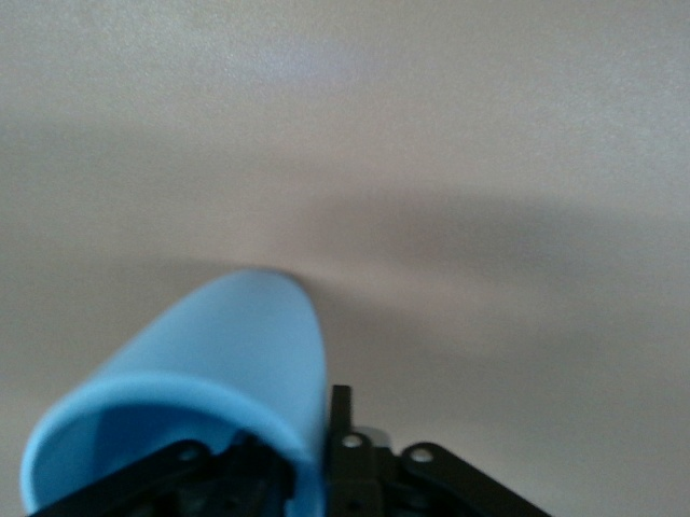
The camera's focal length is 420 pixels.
how far away is point column 112, row 319 from the cup at column 216, row 365
Measure in cm. Don't guess: give N/A if it isn't shown.
About 12.0 cm
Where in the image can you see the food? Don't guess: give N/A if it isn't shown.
N/A
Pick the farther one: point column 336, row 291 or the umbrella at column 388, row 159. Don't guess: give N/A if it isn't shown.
N/A
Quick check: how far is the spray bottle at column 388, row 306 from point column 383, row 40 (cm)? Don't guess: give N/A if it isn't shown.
N/A
